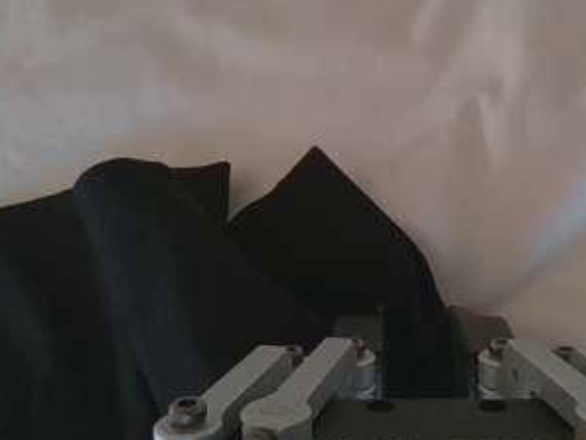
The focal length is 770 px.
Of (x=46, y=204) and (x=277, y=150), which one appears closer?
(x=277, y=150)

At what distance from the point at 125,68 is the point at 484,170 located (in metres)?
0.215

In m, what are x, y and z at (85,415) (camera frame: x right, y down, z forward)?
(-0.067, 0.064, 0.269)

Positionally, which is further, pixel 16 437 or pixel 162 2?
pixel 162 2

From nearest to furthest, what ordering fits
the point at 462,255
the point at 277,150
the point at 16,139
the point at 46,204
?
the point at 462,255, the point at 277,150, the point at 46,204, the point at 16,139

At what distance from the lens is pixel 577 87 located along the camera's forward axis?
22.0cm

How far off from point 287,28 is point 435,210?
0.144 metres

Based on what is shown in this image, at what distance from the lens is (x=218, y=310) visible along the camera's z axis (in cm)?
23.5

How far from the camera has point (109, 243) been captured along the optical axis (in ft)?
0.888

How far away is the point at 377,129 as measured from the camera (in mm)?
274

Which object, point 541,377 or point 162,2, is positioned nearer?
point 541,377

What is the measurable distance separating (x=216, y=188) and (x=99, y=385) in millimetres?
80

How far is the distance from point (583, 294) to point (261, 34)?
0.207m

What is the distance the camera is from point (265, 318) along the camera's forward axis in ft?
0.762

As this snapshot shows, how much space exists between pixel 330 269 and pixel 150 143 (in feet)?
0.432

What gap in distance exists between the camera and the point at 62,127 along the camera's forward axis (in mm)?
378

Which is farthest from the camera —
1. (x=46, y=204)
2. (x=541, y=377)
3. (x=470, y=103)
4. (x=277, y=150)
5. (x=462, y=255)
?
(x=46, y=204)

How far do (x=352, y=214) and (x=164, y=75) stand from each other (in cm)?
14.9

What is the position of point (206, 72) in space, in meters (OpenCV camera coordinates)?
(-0.039, -0.067, 0.350)

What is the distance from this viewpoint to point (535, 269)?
0.646 ft

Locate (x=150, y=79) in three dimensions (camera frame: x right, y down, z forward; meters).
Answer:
(-0.066, -0.066, 0.366)

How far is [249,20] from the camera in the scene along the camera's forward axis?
0.354m

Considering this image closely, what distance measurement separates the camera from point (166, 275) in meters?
0.247
